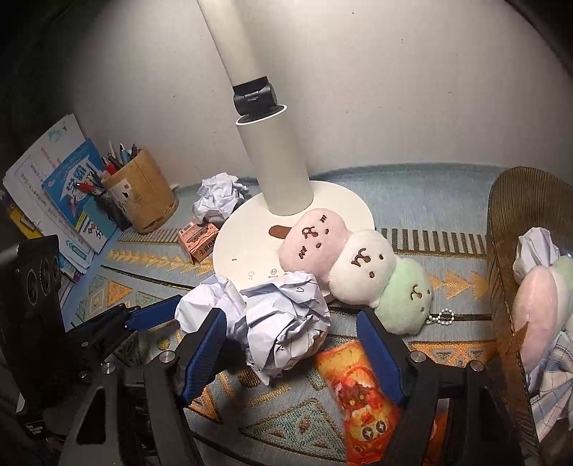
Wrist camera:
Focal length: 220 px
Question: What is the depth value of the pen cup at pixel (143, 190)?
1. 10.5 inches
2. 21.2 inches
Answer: 1

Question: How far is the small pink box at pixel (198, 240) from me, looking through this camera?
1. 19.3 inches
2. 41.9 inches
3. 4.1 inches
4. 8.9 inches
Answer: 4

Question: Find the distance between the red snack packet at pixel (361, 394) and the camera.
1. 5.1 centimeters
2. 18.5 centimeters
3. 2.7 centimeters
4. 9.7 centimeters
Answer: 4

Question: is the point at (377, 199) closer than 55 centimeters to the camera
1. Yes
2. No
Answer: 1

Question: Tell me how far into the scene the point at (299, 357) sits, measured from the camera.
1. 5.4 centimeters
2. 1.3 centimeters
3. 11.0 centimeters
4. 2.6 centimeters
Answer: 3

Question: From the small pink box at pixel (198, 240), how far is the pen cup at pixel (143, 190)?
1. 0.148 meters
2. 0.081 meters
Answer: 1

